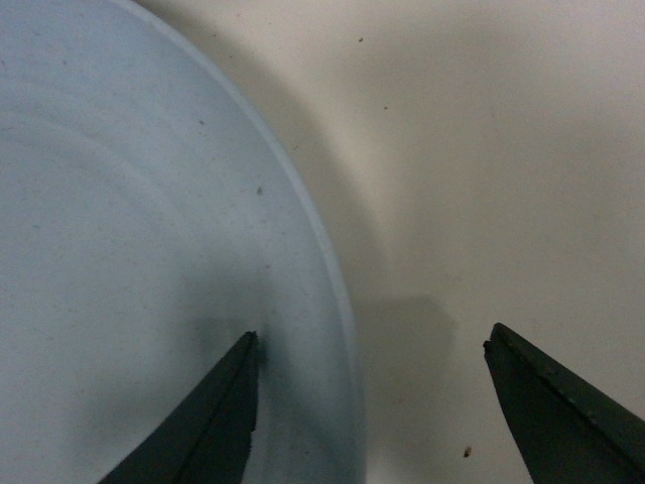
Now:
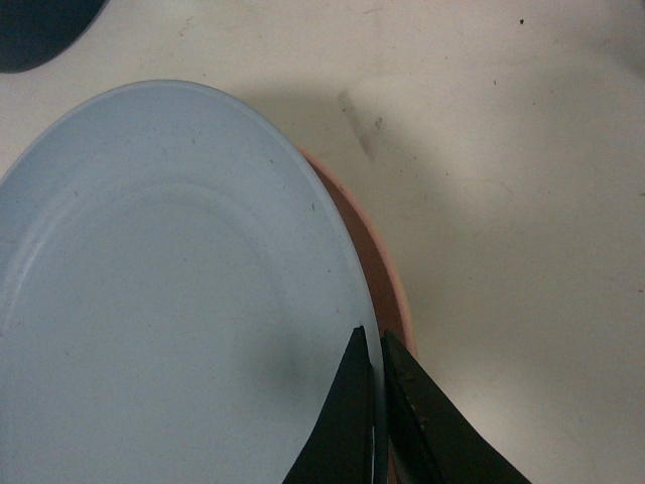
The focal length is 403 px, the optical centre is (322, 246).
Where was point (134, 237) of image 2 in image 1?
out of view
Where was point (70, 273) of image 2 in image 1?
out of view
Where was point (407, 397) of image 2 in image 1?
on the gripper
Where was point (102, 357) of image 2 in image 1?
out of view
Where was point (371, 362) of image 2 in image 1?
on the gripper
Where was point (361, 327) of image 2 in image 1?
on the gripper
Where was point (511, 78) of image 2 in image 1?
out of view
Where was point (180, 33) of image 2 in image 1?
out of view
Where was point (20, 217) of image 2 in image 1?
out of view
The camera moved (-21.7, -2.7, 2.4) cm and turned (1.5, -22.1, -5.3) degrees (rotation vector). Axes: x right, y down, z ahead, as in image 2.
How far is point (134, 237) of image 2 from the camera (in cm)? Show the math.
Same point in image 1: out of view, so can't triangulate
Estimated depth ≈ 16.6 cm
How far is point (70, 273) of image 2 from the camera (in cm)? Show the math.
Same point in image 1: out of view, so can't triangulate
Estimated depth ≈ 17.8 cm
